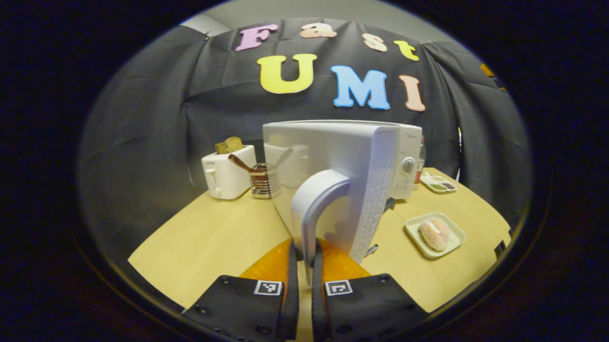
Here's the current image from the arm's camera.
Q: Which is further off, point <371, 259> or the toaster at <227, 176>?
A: toaster at <227, 176>
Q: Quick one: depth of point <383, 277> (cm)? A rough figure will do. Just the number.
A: 6
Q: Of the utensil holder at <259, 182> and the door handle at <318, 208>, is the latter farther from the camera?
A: no
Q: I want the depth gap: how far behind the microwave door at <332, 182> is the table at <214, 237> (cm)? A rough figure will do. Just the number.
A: 20
